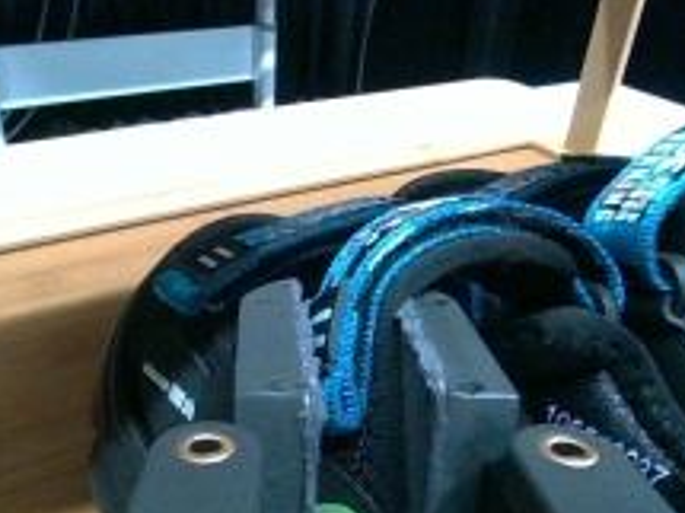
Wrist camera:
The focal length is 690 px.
Input: For this image, determine the depth of point (438, 469).
Output: Approximately 7.4 cm
Input: Roughly how far is point (415, 508) from point (438, 469) in the actual scene?
Output: Approximately 0.8 cm
Input: Depth reading at point (479, 508)?
Output: Approximately 7.4 cm
Input: Quick one: depth of point (78, 501)?
Output: Approximately 16.7 cm
Input: Can you tell how far point (415, 508) is from the camera?
Output: Approximately 7.9 cm
Input: How far back from the lens is point (320, 36)?
Output: Approximately 211.3 cm
